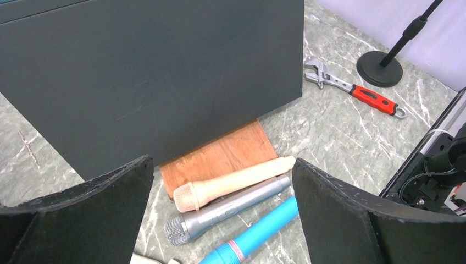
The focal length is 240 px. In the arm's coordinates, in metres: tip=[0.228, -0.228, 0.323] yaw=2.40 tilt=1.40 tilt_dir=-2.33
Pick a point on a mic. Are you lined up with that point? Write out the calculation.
Mic: pixel (194, 193)
Where the gripper would land, going straight down: (219, 229)
Offset right in the picture ≈ -0.043 m
Offset up in the picture ≈ 0.046 m
Picture right, in the arm's axes = (cos(yaw), sin(yaw)) = (cos(2.40), sin(2.40)) = (-0.737, 0.675)
Picture up, in the arm's axes = (-sin(yaw), cos(yaw)) = (-0.675, -0.737)
Move = offset right × picture right + offset up × picture up = -0.043 × (-0.737, 0.675) + 0.046 × (-0.675, -0.737) = (0.001, -0.063) m
New position = tip + move = (0.228, -0.228) + (0.001, -0.063) = (0.229, -0.291) m
Length of the move = √(0.001² + (-0.063)²) = 0.063 m
Lined up (within 0.02 m)? 0.063 ≥ 0.02, so no
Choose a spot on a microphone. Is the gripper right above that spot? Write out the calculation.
Microphone: pixel (187, 226)
Where the gripper would land, going straight down: (219, 229)
Offset right in the picture ≈ -0.052 m
Offset up in the picture ≈ -0.003 m
Picture right, in the arm's axes = (cos(yaw), sin(yaw)) = (cos(2.40), sin(2.40)) = (-0.737, 0.675)
Picture up, in the arm's axes = (-sin(yaw), cos(yaw)) = (-0.675, -0.737)
Move = offset right × picture right + offset up × picture up = -0.052 × (-0.737, 0.675) + (-0.003) × (-0.675, -0.737) = (0.040, -0.033) m
New position = tip + move = (0.228, -0.228) + (0.040, -0.033) = (0.268, -0.261) m
Length of the move = √(0.040² + (-0.033)²) = 0.052 m
Lined up (within 0.02 m)? 0.052 ≥ 0.02, so no
